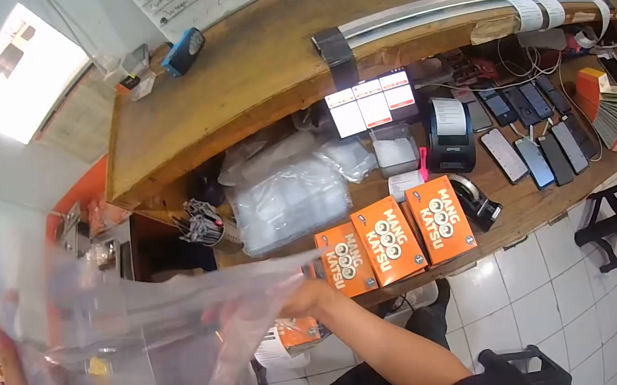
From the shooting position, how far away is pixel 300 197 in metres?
0.806

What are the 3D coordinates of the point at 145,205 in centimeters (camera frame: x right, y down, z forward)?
(-40.4, 2.4, 62.0)

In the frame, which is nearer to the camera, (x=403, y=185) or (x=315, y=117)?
(x=403, y=185)

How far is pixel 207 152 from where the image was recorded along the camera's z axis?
508mm

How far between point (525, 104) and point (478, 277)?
90.0cm

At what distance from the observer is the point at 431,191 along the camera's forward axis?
1.918 feet

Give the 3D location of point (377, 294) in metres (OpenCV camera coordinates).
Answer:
(0.166, 0.239, 0.624)

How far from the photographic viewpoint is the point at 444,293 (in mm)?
1187

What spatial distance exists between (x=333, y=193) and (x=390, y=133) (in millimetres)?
232

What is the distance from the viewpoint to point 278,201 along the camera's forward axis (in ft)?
2.691

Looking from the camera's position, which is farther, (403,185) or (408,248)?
(403,185)

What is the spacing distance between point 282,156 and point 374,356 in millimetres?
647

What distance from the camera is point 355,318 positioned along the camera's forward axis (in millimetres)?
340

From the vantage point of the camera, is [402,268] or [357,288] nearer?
[402,268]

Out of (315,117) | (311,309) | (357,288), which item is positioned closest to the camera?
(311,309)

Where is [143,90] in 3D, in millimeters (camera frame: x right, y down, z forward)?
(-403, -264, 583)

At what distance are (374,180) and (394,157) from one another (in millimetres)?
86

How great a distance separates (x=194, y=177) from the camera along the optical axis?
2.728 feet

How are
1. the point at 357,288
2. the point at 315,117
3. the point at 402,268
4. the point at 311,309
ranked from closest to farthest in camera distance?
the point at 311,309, the point at 402,268, the point at 357,288, the point at 315,117

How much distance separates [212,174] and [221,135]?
0.411 m

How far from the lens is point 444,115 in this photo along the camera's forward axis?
0.649 meters

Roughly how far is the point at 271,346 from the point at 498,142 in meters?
0.796

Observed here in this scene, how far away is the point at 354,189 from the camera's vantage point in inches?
30.20
